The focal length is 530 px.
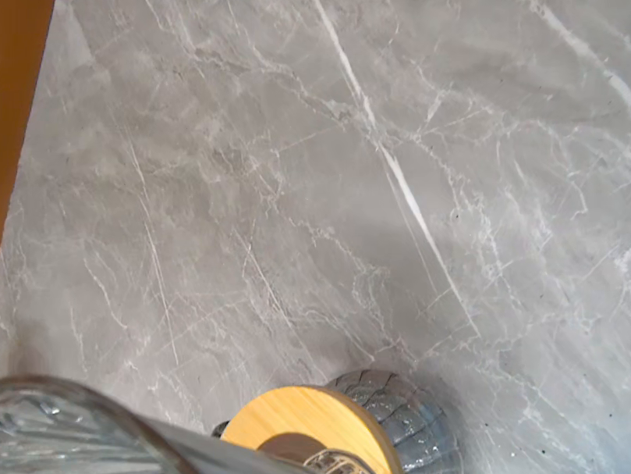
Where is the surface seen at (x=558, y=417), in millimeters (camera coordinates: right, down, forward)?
(132, 91, 265)

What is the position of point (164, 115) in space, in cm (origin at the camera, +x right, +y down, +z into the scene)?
(-12.4, -9.1, 47.0)

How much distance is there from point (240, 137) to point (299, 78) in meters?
0.062

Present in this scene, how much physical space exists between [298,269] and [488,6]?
0.197 metres

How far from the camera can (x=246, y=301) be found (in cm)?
39.0

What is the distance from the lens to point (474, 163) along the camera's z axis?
319mm

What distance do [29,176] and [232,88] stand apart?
25.6cm

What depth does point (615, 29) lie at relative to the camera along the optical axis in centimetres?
29.2

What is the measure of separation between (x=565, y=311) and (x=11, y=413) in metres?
0.261

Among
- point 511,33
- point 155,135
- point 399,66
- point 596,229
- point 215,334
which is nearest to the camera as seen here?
point 596,229

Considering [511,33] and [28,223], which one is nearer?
[511,33]

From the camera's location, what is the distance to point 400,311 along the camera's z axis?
32.5 cm

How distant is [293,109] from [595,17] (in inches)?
7.91

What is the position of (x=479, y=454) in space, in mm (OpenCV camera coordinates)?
(94, 117, 282)

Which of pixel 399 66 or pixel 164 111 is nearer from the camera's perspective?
pixel 399 66

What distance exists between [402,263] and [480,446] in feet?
0.374

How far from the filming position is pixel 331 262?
1.175 feet

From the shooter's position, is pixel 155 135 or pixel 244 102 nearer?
pixel 244 102

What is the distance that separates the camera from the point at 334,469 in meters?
0.211

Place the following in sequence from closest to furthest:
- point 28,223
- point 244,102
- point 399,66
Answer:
point 399,66, point 244,102, point 28,223

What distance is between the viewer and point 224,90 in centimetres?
43.9

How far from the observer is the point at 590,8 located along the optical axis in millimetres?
301

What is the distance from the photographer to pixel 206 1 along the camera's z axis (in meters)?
0.467
